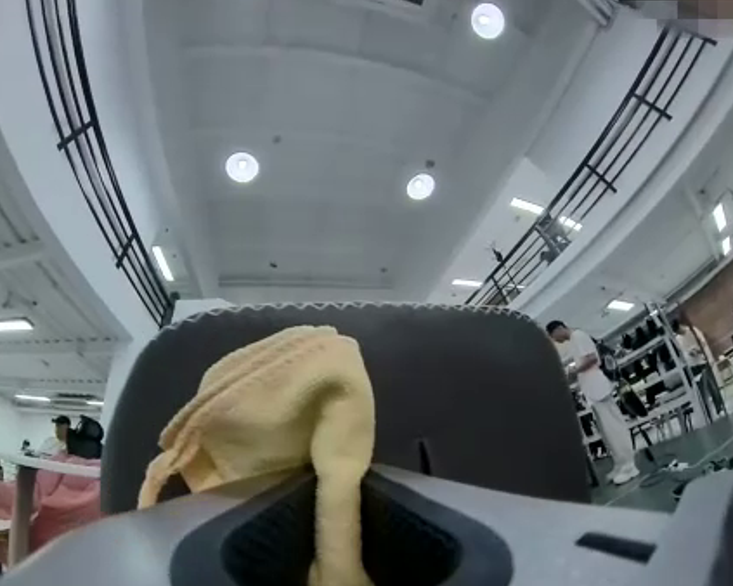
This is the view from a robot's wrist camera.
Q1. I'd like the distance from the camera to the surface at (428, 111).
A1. ~4.48 m.

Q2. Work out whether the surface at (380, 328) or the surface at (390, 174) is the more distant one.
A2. The surface at (390, 174).

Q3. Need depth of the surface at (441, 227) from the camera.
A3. ~6.79 m.

